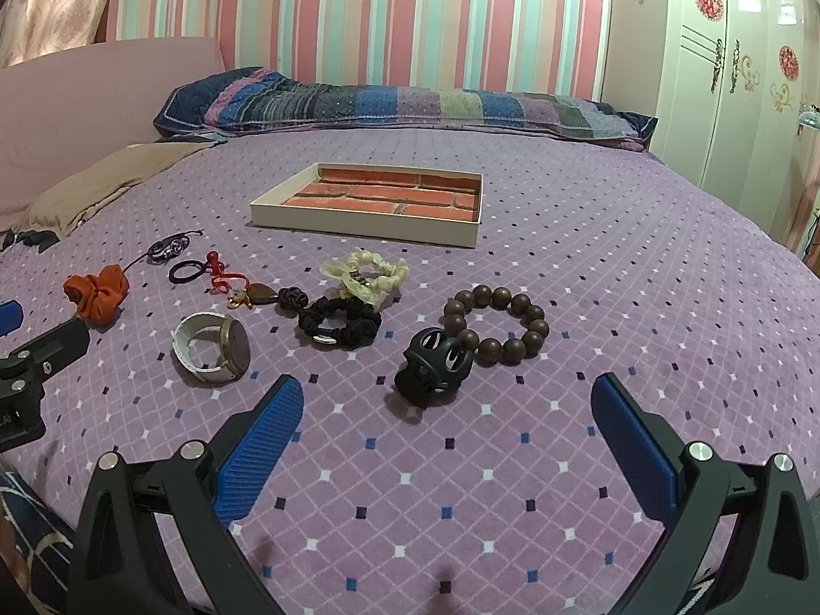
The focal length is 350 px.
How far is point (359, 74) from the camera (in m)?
1.65
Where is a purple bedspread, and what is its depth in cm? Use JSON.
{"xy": [486, 520], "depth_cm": 17.8}
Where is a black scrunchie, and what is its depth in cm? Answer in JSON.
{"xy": [364, 321], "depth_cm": 28.0}
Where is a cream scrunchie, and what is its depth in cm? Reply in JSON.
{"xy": [358, 280], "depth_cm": 31.0}
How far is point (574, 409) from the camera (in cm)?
24.2
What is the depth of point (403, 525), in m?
0.17
